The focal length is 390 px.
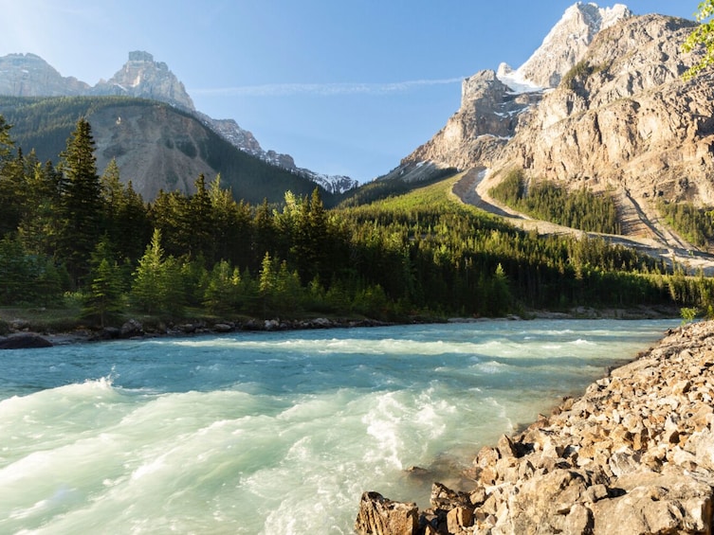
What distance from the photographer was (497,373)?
20839mm

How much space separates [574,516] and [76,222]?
2486 inches

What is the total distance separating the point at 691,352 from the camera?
20.3m

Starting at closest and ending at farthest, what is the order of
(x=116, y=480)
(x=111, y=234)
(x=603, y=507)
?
(x=603, y=507) → (x=116, y=480) → (x=111, y=234)

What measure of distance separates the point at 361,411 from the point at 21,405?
1188cm

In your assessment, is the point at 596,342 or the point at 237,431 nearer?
the point at 237,431

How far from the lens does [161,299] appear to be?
146ft

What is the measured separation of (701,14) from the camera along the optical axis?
760 cm

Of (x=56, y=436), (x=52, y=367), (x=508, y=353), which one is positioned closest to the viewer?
(x=56, y=436)

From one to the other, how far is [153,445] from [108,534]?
13.0 feet

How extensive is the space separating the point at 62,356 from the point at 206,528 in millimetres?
24158

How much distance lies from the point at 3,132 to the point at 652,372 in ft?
234

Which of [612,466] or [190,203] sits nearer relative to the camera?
[612,466]

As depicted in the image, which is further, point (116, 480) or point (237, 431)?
point (237, 431)

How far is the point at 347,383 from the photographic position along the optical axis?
18.6 m

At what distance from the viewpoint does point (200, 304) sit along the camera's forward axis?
53192 mm

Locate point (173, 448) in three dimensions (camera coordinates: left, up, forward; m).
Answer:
(4.94, -4.90, 10.64)

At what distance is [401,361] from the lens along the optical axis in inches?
980

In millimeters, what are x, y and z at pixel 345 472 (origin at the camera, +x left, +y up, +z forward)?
(270, -4968, 9467)

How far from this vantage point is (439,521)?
259 inches

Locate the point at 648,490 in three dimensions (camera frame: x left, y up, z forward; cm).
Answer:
(-337, -259, 445)

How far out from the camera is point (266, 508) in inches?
313

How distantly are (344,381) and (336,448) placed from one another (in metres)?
8.14
